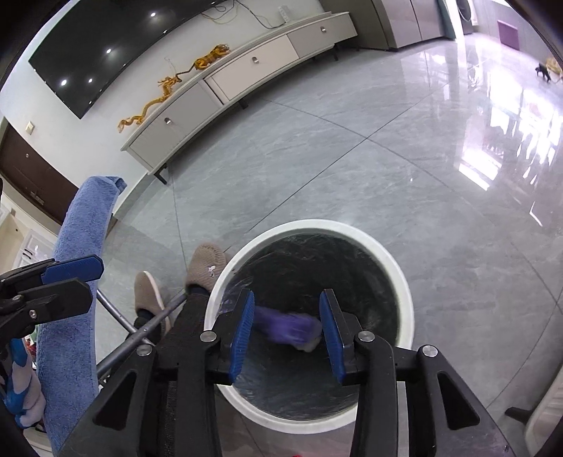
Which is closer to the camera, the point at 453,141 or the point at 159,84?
the point at 453,141

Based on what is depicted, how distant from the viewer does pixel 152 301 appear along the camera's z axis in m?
0.633

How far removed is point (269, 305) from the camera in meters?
0.337

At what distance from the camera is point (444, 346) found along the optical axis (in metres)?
0.299

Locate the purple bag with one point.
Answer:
[290,324]

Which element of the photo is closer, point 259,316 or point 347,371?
point 347,371

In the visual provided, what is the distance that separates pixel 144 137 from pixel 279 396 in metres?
1.360

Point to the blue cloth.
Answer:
[75, 253]

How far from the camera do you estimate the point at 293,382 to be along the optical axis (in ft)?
0.888

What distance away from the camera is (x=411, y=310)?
0.160 metres

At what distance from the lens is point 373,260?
8.34 inches

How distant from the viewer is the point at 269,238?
0.897 ft

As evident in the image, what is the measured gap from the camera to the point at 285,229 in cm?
26.8

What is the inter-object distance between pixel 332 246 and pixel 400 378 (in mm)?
201

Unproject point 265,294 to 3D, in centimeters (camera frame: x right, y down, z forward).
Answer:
(-3.2, 8.4, 32.5)

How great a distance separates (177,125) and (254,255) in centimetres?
118.5

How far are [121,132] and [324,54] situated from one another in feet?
5.332

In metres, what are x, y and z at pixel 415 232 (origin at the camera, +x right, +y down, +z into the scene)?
(0.298, -0.017, 0.440)

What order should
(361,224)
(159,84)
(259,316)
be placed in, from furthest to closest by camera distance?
(159,84) > (361,224) > (259,316)
